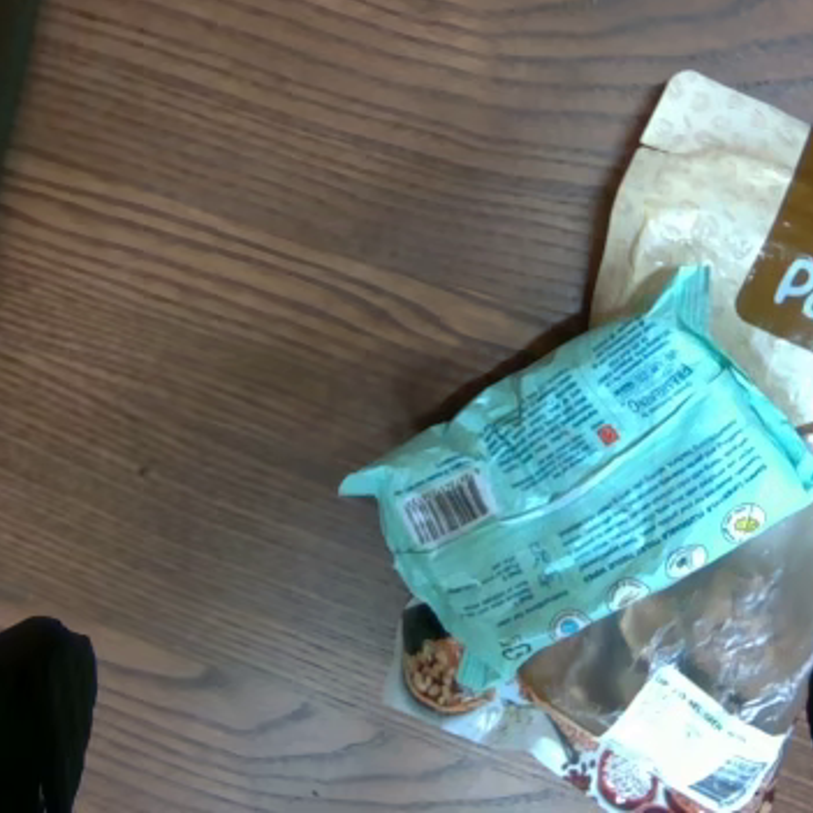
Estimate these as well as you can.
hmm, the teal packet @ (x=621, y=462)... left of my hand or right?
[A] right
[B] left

[A]

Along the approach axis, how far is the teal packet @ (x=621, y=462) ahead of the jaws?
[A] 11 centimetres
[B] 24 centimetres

[A]

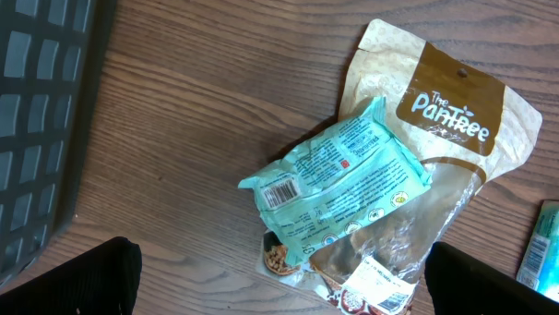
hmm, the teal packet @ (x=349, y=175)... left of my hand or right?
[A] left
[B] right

[B]

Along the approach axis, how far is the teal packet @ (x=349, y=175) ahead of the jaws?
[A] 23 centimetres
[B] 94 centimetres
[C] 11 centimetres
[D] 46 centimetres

[C]

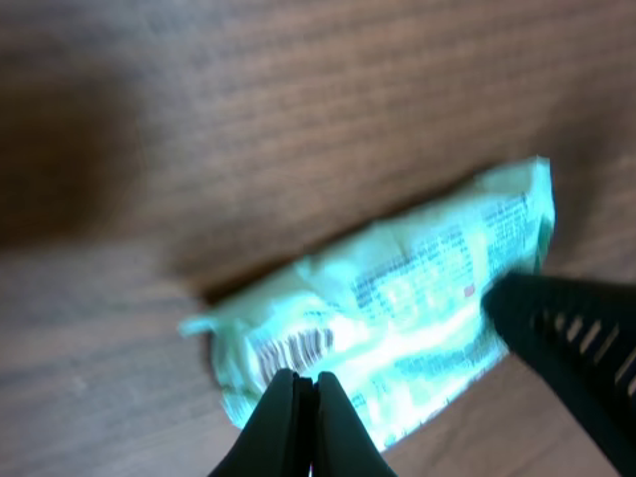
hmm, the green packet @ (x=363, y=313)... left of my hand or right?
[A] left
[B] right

[B]

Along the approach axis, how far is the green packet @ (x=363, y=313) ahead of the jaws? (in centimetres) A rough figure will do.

3 centimetres

